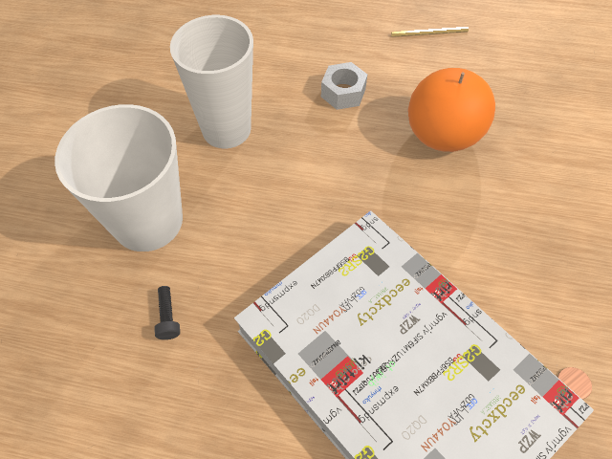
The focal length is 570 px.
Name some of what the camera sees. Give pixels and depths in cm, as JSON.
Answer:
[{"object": "bolt", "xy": [165, 316], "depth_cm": 42.3}, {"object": "coin", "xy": [576, 382], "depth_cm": 41.5}, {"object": "nut", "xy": [343, 77], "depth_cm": 55.4}]

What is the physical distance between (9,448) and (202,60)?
33.9 cm

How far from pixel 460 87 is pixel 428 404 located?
0.827 feet

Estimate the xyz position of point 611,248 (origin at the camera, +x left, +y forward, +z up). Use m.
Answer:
(-0.245, 0.472, -0.015)

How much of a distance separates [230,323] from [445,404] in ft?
0.542

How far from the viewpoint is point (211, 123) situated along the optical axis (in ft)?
1.594

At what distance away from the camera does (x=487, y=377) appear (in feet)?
1.274

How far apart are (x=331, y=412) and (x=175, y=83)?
358 millimetres

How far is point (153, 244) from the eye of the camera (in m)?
0.456

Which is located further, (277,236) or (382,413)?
(277,236)

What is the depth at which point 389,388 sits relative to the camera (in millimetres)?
383

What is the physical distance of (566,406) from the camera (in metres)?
0.380

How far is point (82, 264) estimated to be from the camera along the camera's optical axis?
0.460 meters

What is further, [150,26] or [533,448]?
[150,26]

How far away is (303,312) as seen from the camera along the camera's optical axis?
0.410 m

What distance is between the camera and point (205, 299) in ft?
1.460

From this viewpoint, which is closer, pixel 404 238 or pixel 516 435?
pixel 516 435

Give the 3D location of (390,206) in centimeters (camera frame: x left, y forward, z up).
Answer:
(-7.2, 49.0, 2.0)
